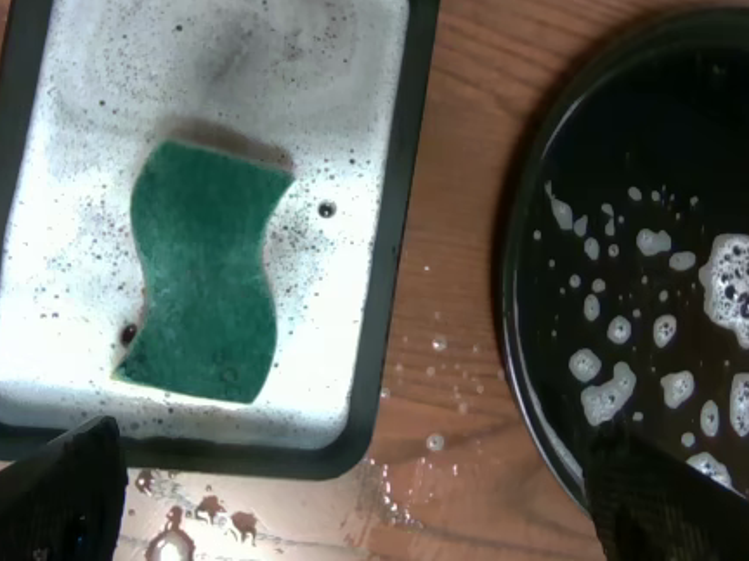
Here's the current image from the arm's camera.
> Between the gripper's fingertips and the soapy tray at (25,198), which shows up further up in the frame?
The soapy tray at (25,198)
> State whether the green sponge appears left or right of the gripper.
Left
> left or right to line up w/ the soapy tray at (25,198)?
Left
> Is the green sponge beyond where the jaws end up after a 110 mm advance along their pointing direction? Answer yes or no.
Yes
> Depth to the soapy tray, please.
257 mm
